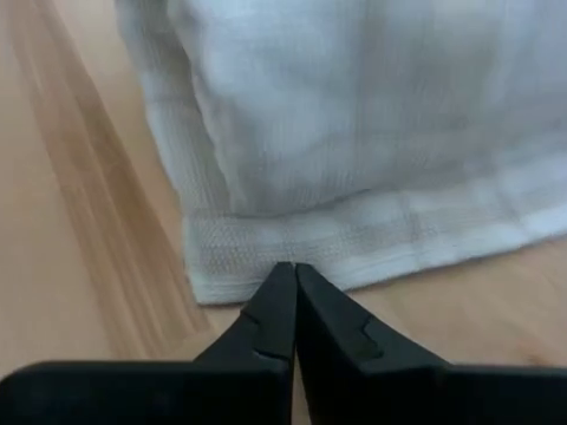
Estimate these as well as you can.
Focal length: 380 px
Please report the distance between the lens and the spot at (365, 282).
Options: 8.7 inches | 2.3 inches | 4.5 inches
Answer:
4.5 inches
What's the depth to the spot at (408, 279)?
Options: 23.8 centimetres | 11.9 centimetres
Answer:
11.9 centimetres
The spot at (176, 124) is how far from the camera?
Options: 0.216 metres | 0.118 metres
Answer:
0.118 metres
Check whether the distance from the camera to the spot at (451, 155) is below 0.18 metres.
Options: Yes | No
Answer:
Yes
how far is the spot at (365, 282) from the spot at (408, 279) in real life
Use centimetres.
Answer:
1.4 centimetres
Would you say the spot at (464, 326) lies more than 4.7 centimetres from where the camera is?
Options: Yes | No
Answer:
Yes
